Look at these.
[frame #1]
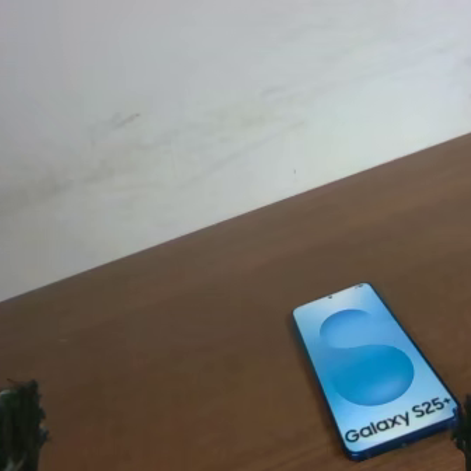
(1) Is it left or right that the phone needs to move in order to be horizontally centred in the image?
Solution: left
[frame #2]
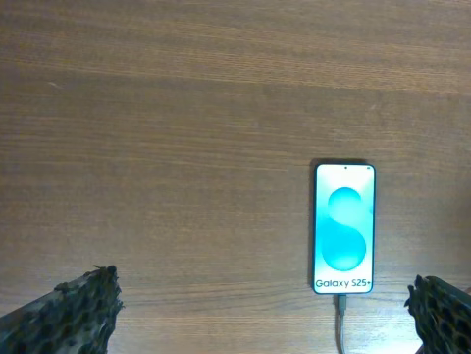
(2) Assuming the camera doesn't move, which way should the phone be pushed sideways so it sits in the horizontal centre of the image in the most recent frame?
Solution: left
